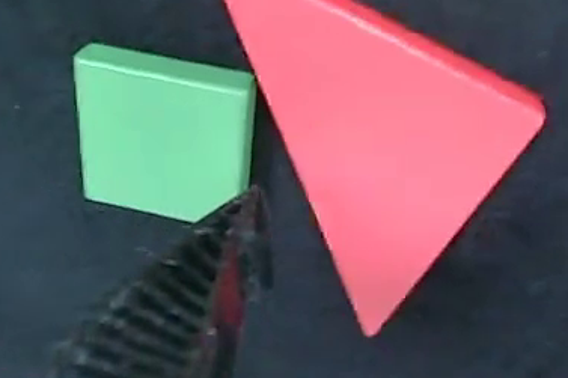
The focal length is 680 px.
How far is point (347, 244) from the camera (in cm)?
15.3
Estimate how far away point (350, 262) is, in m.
0.15
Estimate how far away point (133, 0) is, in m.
0.14
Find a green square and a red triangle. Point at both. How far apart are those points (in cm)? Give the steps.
Green square: pixel (166, 134), depth ~ 14.1 cm
Red triangle: pixel (378, 121), depth ~ 13.6 cm
Difference in the image plane ~ 4.3 cm
Depth difference = 14.1 - 13.6 = 0.5 cm
Total distance = sqrt(difference in the image plane**2 + depth difference**2) = sqrt(4.3**2 + 0.5**2) = 4.3 cm
